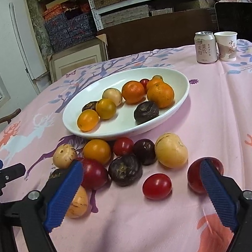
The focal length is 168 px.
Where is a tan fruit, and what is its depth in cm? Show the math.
Position in the image: (171, 150)
Edges: (171, 133), (171, 168)
Apparent span = 168 - 133 = 35 px
Real span ~ 4.1 cm
Distance = focal length * real span / apparent span = 168 * 4.1 / 35 = 19.7 cm
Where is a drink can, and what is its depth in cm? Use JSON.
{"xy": [205, 47], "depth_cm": 42.3}
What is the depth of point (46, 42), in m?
1.385
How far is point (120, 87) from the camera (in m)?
0.410
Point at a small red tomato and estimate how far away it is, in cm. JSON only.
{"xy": [157, 186], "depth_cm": 15.7}
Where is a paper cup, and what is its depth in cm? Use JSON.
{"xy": [226, 46], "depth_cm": 40.9}
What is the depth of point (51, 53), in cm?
146.8
